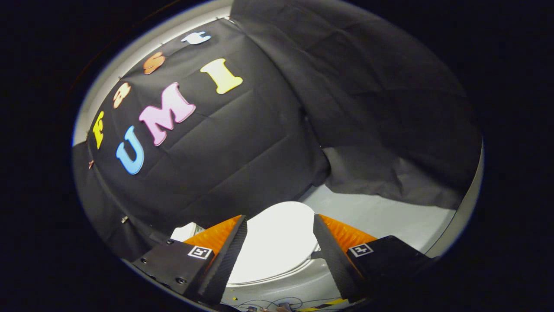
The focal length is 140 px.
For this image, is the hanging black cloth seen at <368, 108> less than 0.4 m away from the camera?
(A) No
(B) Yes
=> A
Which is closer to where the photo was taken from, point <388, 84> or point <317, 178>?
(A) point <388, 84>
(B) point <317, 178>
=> A
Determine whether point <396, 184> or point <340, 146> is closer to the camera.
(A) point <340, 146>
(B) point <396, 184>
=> B
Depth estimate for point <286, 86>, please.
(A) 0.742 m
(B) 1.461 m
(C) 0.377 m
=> A
